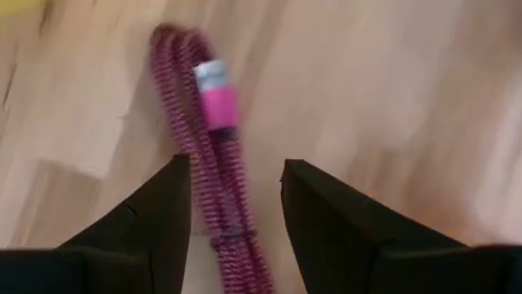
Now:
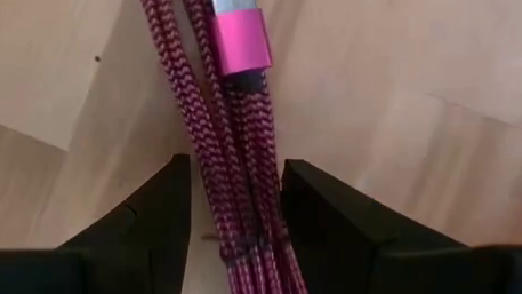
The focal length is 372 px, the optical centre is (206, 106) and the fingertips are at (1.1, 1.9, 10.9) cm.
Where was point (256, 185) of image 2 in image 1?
[231, 199]
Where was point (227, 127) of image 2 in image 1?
[212, 158]
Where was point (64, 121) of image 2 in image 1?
[101, 160]
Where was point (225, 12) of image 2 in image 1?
[208, 89]
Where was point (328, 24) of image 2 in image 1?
[277, 91]
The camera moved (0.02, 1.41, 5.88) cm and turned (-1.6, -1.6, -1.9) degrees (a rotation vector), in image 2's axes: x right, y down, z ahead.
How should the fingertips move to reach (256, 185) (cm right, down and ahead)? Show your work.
In image 1: (231, 199)
Lens distortion: small
Corrected for the turn = (231, 199) rotated by (1.6, 1.6, 1.9) degrees = (238, 189)
Shift in x = 238 − 256 = -18 px
Pixels from centre = 238 − 206 = 32 px
Depth = (focal length × move right − pixels from centre × move ahead) ÷ shift = (372 × 0.02 − 32 × 5.88) ÷ (-18) = (7.44 − 188.16) ÷ (-18) = -180.72 ÷ (-18) = 10.0 cm
Right of the camera = (x − centre x) × depth ÷ focal length = (256 − 206) × 10.0 ÷ 372 = 1.3 cm
Down from the camera = (y − centre y) × depth ÷ focal length = (185 − 106) × 10.0 ÷ 372 = 2.1 cm
Offset = (right, down, depth) − fingertips = (1.3, 2.1, 10.0) − (1.1, 1.9, 10.9) = (0.2, 0.2, -0.9) cm
Is that point where the fingertips would close? yes
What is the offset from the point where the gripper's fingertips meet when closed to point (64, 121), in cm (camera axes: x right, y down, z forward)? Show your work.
In image 1: (101, 160)
Lens distortion: small
Corrected for the turn = (101, 160) rotated by (1.6, 1.6, 1.9) degrees = (111, 146)
Shift in x = 111 − 64 = 47 px
Pixels from centre = 111 − 206 = -95 px
Depth = (focal length × move right − pixels from centre × move ahead) ÷ shift = (372 × 0.02 − (-95) × 5.88) ÷ 47 = (7.44 − (-558.6)) ÷ 47 = 566.04 ÷ 47 = 12.0 cm
Right of the camera = (x − centre x) × depth ÷ focal length = (64 − 206) × 12.0 ÷ 372 = -4.6 cm
Down from the camera = (y − centre y) × depth ÷ focal length = (121 − 106) × 12.0 ÷ 372 = 0.5 cm
Offset = (right, down, depth) − fingertips = (-4.6, 0.5, 12.0) − (1.1, 1.9, 10.9) = (-5.7, -1.4, 1.1) cm
Is that point where the fingertips would close? no
